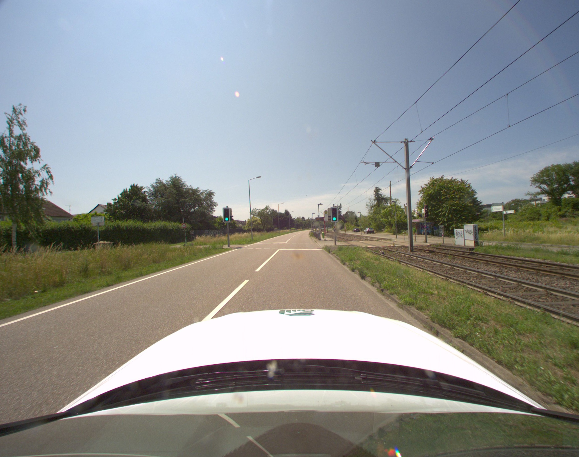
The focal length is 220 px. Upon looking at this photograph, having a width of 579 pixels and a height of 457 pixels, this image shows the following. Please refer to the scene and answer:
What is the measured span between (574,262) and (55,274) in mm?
17996

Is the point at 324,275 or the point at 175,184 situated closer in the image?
the point at 324,275

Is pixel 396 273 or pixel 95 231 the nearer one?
pixel 396 273

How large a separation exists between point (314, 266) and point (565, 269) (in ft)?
29.4

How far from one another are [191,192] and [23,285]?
128ft

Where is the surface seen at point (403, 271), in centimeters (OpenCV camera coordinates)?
(323, 127, 635)

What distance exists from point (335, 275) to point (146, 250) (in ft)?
30.7

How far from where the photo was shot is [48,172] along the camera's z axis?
1785 centimetres

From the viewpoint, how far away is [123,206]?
120ft

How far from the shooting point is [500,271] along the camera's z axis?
7.51 metres

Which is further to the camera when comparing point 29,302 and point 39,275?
point 39,275

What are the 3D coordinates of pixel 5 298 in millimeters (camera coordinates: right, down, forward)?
(-6713, 1651, 5057)

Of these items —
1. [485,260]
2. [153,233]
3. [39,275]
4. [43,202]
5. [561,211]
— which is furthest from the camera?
[561,211]

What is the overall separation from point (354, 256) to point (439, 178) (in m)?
27.9

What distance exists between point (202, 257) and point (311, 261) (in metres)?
6.61

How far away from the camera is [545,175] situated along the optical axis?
174 feet

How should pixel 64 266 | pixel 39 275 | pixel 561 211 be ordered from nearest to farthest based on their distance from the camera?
pixel 39 275 → pixel 64 266 → pixel 561 211

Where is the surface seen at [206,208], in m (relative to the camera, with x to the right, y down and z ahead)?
(-15.80, -3.26, 39.39)

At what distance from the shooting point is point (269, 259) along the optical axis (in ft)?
36.1

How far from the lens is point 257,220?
6493 cm

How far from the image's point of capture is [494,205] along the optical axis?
19.8m

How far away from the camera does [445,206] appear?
27.9m

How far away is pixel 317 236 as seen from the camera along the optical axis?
96.9 ft
